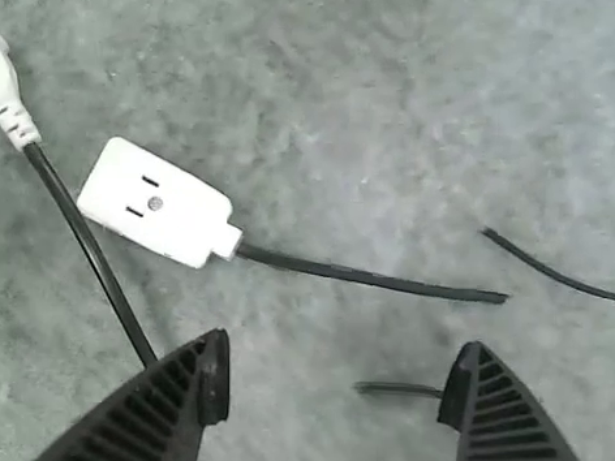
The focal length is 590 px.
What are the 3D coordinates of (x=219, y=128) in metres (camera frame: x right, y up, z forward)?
(-0.035, 0.041, 0.236)

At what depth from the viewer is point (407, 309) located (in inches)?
9.96

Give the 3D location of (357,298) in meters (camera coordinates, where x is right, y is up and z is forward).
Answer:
(0.021, -0.029, 0.247)

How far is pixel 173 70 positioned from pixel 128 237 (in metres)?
0.071

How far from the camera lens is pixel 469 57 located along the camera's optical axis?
0.271 meters

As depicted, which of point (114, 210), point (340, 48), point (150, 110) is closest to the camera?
point (114, 210)

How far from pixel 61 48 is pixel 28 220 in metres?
0.066

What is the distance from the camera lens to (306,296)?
0.241m

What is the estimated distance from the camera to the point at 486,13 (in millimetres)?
275

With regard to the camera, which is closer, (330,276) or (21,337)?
(21,337)

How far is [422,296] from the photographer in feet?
0.838

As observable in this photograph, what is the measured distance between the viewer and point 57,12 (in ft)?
0.728

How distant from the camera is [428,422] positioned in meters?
0.252

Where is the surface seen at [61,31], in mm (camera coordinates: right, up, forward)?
(-93, 75, 222)

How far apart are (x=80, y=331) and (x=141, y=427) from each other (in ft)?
0.433

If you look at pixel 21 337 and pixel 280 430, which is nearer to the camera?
pixel 21 337

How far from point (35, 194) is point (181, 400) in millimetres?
139

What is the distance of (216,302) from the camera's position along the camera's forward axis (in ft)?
0.757

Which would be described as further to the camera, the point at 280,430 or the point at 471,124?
the point at 471,124

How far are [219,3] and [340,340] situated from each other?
14.6cm

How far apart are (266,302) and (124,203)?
0.227 feet

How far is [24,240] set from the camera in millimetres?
213

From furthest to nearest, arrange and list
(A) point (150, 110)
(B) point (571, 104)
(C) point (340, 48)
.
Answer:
1. (B) point (571, 104)
2. (C) point (340, 48)
3. (A) point (150, 110)
